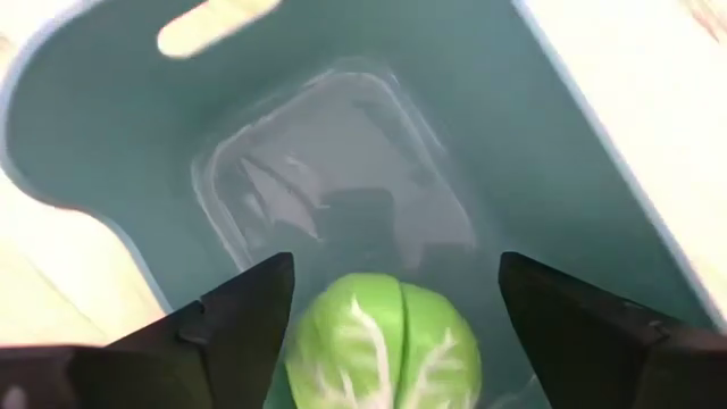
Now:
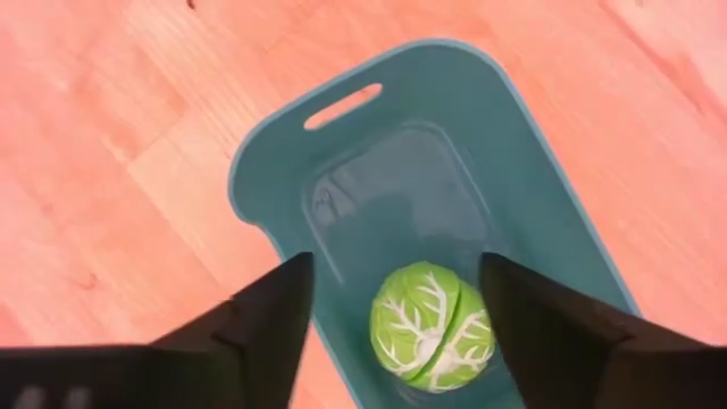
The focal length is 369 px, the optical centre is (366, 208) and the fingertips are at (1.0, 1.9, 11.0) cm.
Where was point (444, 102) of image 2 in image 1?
[384, 24]
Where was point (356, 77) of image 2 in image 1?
out of view
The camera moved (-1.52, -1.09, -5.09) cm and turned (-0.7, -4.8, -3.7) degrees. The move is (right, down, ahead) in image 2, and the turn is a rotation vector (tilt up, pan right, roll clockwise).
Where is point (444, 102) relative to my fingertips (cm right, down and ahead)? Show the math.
Match in image 1: (384, 24)
Lens distortion: small
With the camera's turn undone = (384, 24) rotated by (0.7, 4.8, 3.7) degrees = (428, 19)
Shift in y = 19 - 102 = -83 px
Pixels from centre = 19 - 208 = -189 px
Depth = (focal length * move down - pixels from centre * move ahead) / shift = (369 * (-1.09) - (-189) * (-5.09)) / (-83) = (-402.21 - 962.01) / (-83) = -1364.22 / (-83) = 16.4 cm
Right of the camera = (x - centre x) * depth / focal length = (444 - 366) * 16.4 / 369 = 3.5 cm
Down from the camera = (y - centre y) * depth / focal length = (102 - 208) * 16.4 / 369 = -4.7 cm
Offset = (right, down, depth) - fingertips = (3.5, -4.7, 16.4) - (1.0, 1.9, 11.0) = (2.5, -6.6, 5.4) cm
Between the fingers? no
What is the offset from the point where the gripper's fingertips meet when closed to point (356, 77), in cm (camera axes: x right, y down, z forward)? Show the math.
Match in image 1: out of view, so can't triangulate
Depth by eye ≈ 12.2 cm
Right of the camera = (x - centre x) * depth / focal length = (356 - 366) * 12.2 / 369 = -0.3 cm
Down from the camera = (y - centre y) * depth / focal length = (77 - 208) * 12.2 / 369 = -4.3 cm
Offset = (right, down, depth) - fingertips = (-0.3, -4.3, 12.2) - (1.0, 1.9, 11.0) = (-1.3, -6.2, 1.2) cm
Between the fingers? no
